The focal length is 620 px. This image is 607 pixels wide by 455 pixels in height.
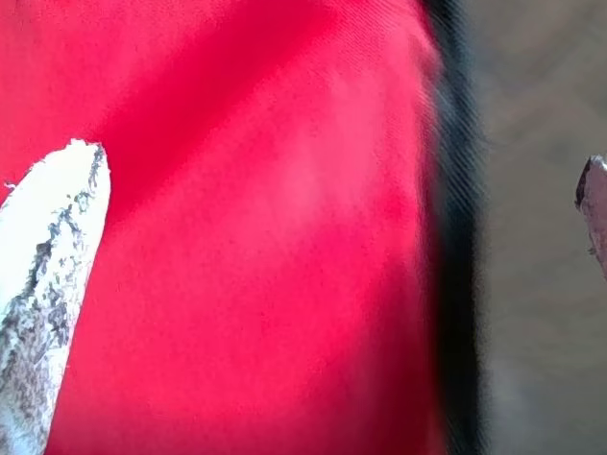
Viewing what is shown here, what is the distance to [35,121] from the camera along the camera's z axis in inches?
7.65

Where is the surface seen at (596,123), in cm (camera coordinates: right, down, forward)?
(10.9, -3.9, 23.1)

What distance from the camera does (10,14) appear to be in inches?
7.51

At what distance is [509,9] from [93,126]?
0.453 ft

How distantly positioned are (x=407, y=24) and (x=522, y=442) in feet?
1.126

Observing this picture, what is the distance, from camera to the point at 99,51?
19.4 cm

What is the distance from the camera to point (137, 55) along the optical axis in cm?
19.4

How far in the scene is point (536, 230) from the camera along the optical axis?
27.4 cm

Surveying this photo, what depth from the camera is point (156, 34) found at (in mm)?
192

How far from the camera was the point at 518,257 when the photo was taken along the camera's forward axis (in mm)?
287

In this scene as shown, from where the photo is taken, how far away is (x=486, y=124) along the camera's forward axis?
22.9 cm

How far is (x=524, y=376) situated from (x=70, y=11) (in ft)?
1.013

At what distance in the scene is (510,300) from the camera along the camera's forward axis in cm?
31.1

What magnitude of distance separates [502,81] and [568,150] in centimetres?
4.6

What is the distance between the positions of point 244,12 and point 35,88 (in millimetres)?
71

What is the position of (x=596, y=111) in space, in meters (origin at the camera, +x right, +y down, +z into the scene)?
(0.107, -0.043, 0.227)

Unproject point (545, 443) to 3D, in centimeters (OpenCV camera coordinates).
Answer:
(16.7, 14.9, 43.5)
